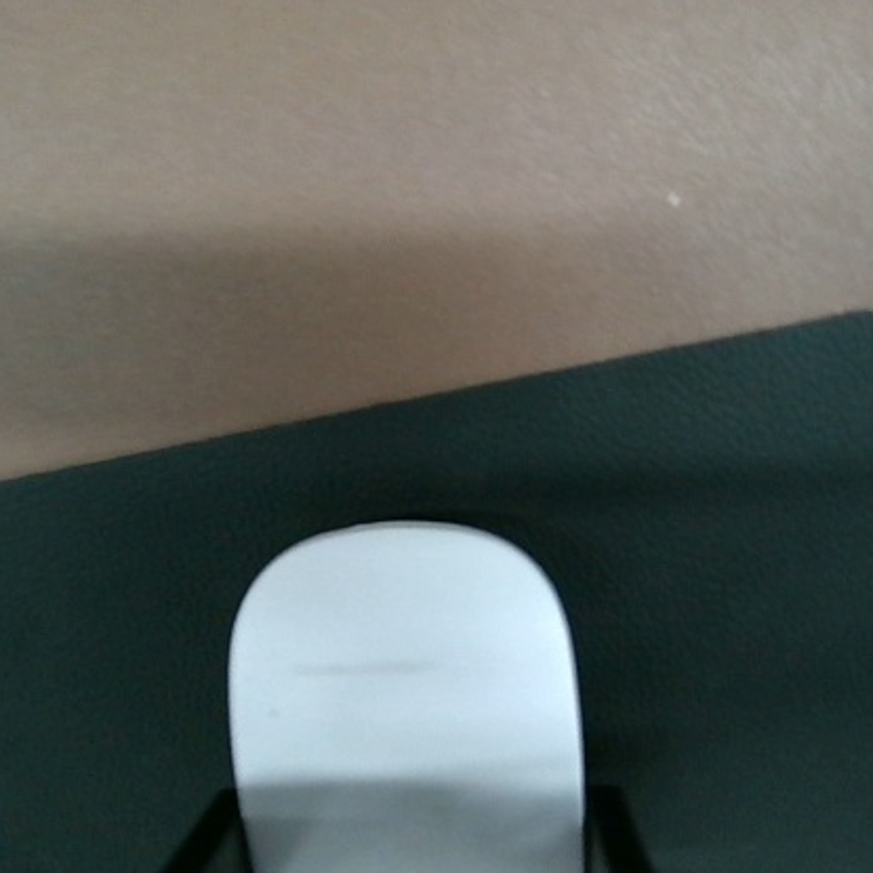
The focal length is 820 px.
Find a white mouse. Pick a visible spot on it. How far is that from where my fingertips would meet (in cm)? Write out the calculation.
Where the fingertips would meet: at (422, 822), depth ≈ 16.4 cm
White mouse: at (404, 735), depth ≈ 13.6 cm
Forward = object depth - fingertip depth = 13.6 - 16.4 = -2.8 cm
Right of the fingertips ≈ -0.1 cm
Down from the fingertips ≈ -2.5 cm
Straight-line distance = √(forward² + right² + down²) = √((-2.8)² + (-0.1)² + (-2.5)²) = 3.8 cm
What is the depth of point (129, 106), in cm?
11.9
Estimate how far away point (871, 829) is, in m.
0.164
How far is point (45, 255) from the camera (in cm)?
12.6
